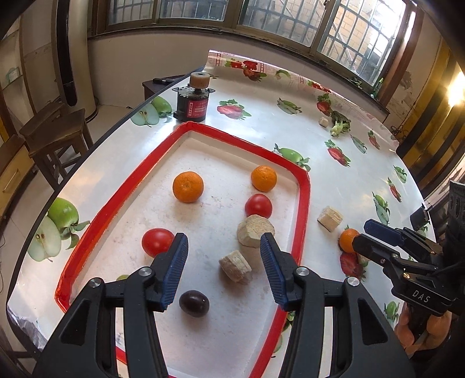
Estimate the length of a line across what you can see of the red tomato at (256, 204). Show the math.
Real size ≈ 3.2 cm
Edges: (245, 204), (272, 206)
Size in pixels = √((272 − 245)² + (206 − 204)²) = 27 px
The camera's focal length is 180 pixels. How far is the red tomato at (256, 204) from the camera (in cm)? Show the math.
Distance = focal length × real size ÷ size in pixels = 180 × 3.2 ÷ 27 = 21.3 cm
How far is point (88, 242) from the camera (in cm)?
13.7
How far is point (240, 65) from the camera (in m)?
0.405
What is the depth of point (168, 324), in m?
0.130
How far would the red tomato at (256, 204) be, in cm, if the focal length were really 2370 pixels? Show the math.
Distance = focal length × real size ÷ size in pixels = 2370 × 3.2 ÷ 27 = 280.9 cm
